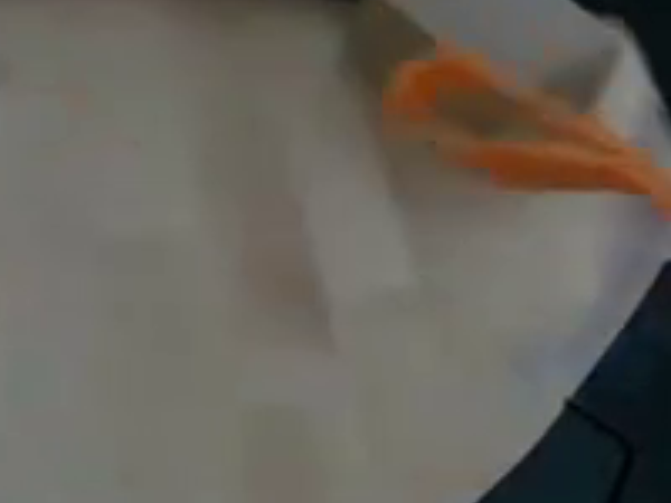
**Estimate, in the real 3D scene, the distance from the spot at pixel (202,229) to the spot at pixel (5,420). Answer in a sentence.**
My estimate is 12 cm.

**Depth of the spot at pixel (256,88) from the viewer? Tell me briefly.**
Roughly 57 cm.

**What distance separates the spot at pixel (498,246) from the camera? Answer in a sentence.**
Its depth is about 53 cm.

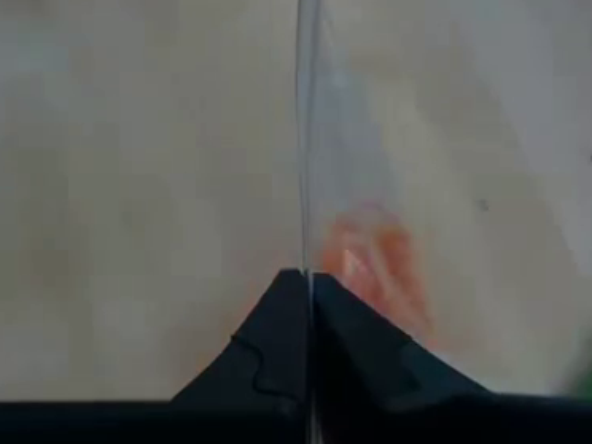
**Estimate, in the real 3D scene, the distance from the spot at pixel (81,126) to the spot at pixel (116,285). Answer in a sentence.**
My estimate is 9 cm.

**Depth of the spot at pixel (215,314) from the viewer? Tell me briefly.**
Roughly 26 cm.

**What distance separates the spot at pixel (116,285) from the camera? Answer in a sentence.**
Its depth is about 25 cm.

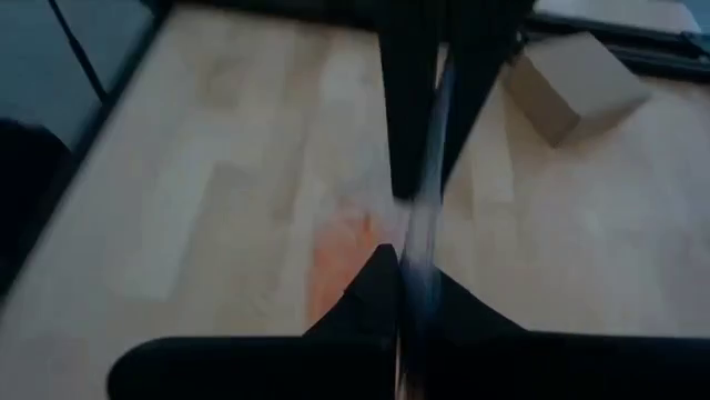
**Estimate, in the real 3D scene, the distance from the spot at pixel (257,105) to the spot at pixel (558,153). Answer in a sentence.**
My estimate is 34 cm.

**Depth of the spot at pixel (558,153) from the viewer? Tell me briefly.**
Roughly 40 cm.

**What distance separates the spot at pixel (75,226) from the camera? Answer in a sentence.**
Its depth is about 31 cm.

